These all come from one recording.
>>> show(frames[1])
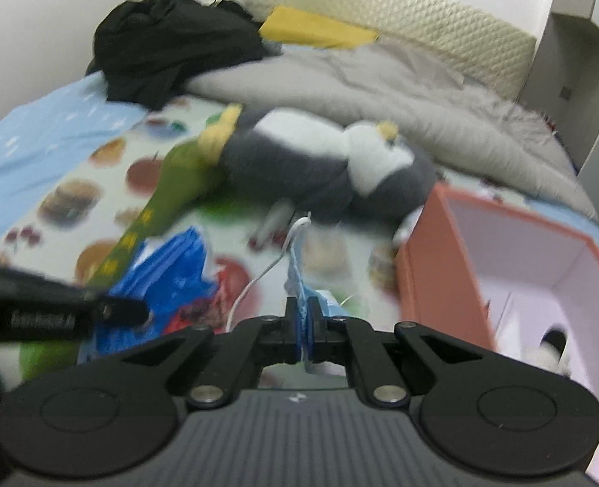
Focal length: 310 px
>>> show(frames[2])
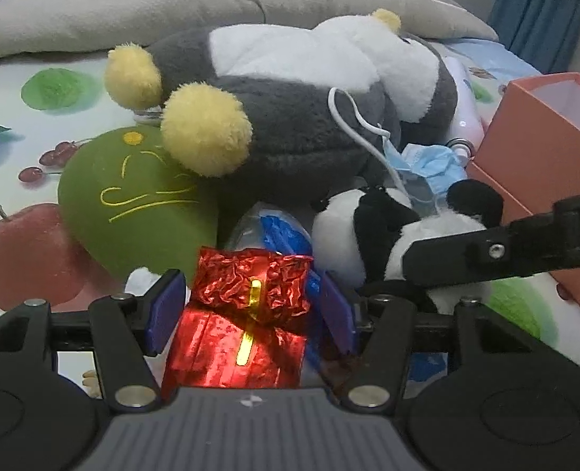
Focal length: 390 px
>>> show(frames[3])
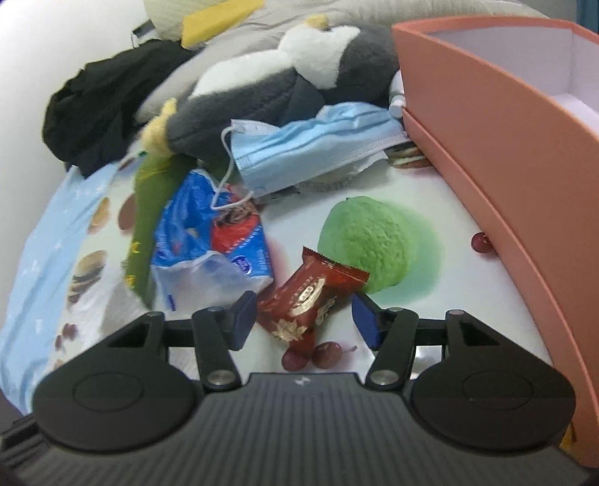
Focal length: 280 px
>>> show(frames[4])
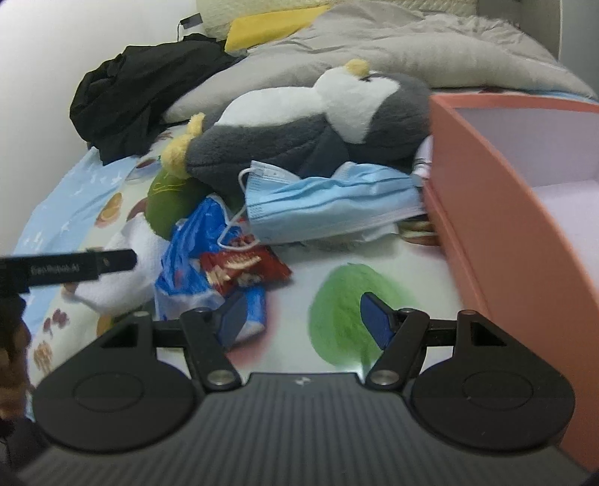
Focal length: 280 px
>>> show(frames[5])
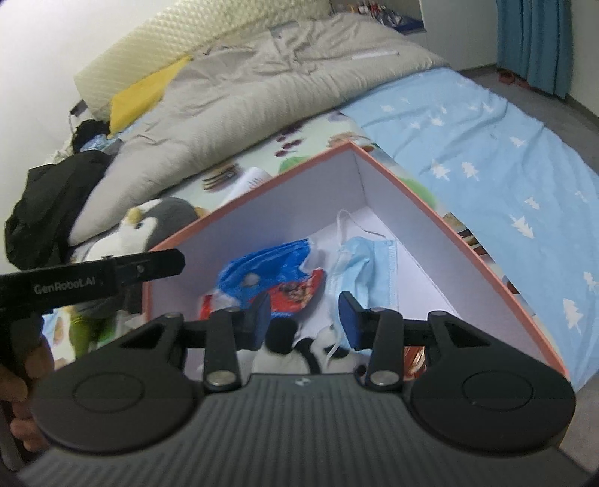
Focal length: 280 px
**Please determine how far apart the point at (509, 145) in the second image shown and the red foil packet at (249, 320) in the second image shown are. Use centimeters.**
28.6 cm

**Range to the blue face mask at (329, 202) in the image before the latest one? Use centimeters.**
23.0 cm

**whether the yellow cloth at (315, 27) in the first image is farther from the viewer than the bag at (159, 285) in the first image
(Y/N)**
Y

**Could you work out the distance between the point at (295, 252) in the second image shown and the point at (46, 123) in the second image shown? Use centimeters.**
25.5 cm

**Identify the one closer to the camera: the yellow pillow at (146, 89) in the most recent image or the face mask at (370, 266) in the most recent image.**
the face mask

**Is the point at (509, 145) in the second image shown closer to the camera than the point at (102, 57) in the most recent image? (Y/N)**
Y

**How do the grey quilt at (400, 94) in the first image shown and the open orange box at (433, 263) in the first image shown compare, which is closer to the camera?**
the open orange box

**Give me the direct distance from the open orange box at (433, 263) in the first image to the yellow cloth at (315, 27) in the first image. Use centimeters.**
166.4 cm

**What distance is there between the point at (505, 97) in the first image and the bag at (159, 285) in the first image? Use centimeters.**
211.7 cm

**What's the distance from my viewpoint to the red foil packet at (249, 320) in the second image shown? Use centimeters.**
15.6 cm

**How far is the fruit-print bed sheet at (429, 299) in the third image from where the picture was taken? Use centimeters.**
16.5 cm

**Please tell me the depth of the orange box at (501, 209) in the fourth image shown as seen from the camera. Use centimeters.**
12.8 cm

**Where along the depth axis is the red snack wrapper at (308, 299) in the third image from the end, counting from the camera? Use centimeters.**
14.8 cm

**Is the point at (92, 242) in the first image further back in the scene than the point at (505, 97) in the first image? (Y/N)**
N

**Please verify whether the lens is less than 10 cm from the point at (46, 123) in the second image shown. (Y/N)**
N

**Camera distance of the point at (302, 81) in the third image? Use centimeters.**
26.7 cm

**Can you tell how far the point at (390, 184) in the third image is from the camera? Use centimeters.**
23.7 cm

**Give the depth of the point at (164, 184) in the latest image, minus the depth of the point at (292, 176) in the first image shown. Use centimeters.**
23.2 cm

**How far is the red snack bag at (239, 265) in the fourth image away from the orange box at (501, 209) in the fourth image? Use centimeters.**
19.2 cm

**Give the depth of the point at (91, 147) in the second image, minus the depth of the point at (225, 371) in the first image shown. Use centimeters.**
15.2 cm

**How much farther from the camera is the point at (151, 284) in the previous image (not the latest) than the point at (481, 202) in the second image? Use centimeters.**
5.1 cm

